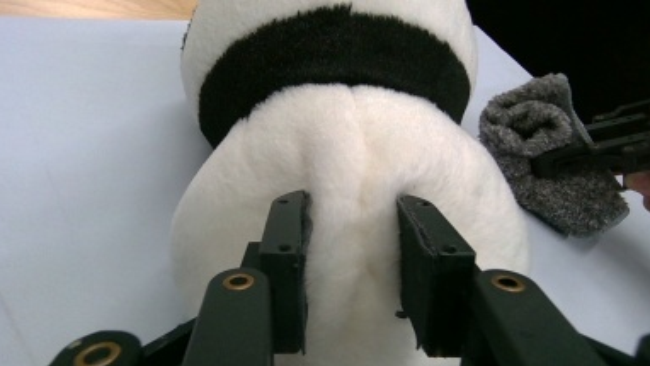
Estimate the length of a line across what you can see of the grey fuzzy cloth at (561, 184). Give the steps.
Real size: about 14.6 cm
Endpoints: (514, 89), (587, 236)
Size in the image = sqrt((587 - 514)^2 + (236 - 89)^2) = 164 px
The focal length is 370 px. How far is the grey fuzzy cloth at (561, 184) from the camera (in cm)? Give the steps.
Distance from the camera = focal length * real size / size in the image = 370 * 14.6 / 164 = 32.9 cm
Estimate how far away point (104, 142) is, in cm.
20.6
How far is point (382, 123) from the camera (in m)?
0.105
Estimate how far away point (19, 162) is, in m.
0.180
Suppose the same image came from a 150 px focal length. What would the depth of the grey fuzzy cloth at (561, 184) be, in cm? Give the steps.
Distance from the camera = focal length * real size / size in the image = 150 * 14.6 / 164 = 13.4 cm
